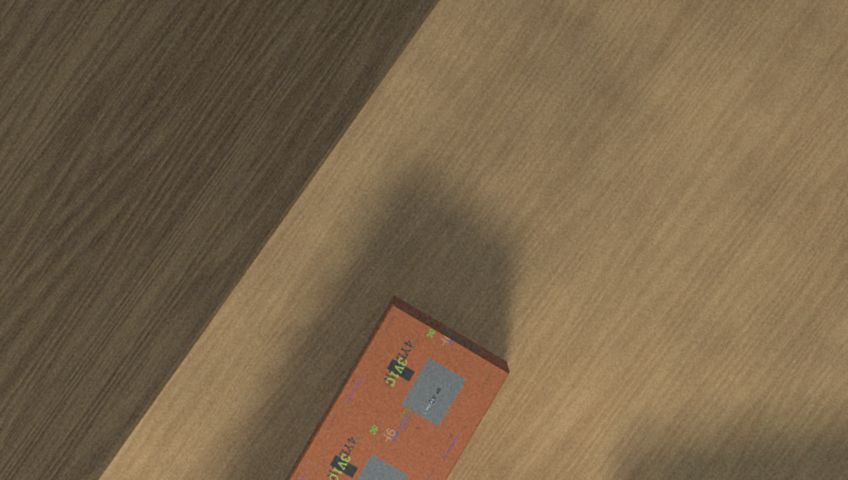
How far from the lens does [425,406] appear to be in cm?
167.3

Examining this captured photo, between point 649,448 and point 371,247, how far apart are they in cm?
17.8

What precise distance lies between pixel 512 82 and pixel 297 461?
225mm

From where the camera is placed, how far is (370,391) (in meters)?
1.672

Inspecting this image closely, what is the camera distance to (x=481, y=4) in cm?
173.0

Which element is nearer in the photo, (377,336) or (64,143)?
(377,336)

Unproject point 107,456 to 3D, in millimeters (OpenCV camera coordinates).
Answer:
(-246, 169, 2605)

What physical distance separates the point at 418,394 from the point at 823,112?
0.856 ft

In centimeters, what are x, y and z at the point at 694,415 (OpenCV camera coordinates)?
(14.1, 9.1, 174.0)

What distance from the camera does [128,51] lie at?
2590 mm

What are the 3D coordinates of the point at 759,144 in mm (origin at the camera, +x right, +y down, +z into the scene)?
(174, -49, 1733)

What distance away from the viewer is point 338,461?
1.674 metres

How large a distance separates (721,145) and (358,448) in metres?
0.249

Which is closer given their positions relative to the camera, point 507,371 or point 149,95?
point 507,371

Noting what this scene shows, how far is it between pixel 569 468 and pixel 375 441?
0.401ft

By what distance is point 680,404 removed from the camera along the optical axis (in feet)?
5.707

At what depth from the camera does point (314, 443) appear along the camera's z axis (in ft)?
5.491

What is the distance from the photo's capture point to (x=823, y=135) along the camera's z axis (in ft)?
5.685

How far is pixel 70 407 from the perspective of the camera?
8.541 feet

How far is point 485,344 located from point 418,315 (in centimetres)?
6.0
